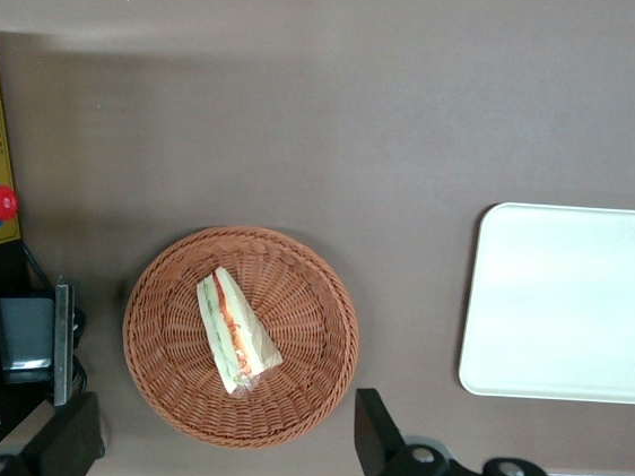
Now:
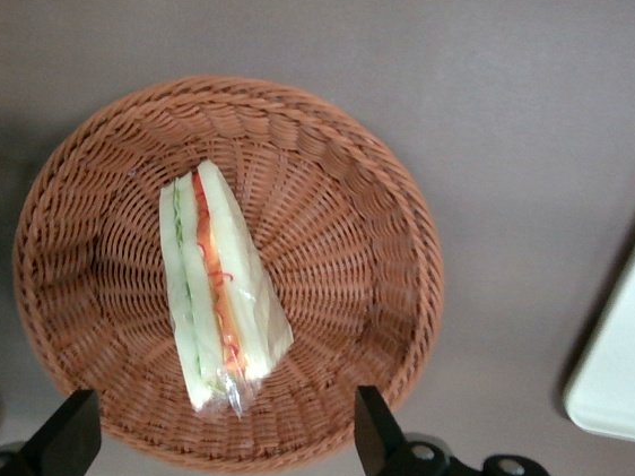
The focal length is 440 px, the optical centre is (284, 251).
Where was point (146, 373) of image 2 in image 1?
[198, 394]
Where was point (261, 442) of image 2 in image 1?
[272, 426]
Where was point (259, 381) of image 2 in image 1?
[258, 375]
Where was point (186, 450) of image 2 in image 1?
[228, 436]
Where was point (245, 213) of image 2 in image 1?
[244, 291]
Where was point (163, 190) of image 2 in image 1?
[198, 285]
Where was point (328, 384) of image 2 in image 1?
[308, 386]
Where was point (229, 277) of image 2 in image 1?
[238, 326]
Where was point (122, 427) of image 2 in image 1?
[189, 426]
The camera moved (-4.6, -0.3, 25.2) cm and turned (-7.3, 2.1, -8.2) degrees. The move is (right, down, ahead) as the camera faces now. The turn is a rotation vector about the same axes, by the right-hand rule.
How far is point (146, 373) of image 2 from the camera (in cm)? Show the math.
Same point in image 1: (198, 394)
Lens distortion: small
With the camera's turn undone = (198, 394) rotated by (7.3, -2.1, 8.2) degrees = (169, 321)
Shift in y = 321 - 373 = -52 px
Pixels from centre = 321 - 251 = 70 px
Depth = (focal length * move down - pixels from centre * move ahead) / shift = (440 * (-0.3) - 70 * 25.2) / (-52) = (-132 - 1764) / (-52) = -1896 / (-52) = 36.5 cm
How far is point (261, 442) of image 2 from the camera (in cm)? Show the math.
Same point in image 1: (272, 426)
Lens distortion: small
With the camera's turn undone = (272, 426) rotated by (7.3, -2.1, 8.2) degrees = (237, 360)
Shift in y = 360 - 442 = -82 px
Pixels from centre = 360 - 251 = 109 px
Depth = (focal length * move down - pixels from centre * move ahead) / shift = (440 * (-0.3) - 109 * 25.2) / (-82) = (-132 - 2746.8) / (-82) = -2878.8 / (-82) = 35.1 cm
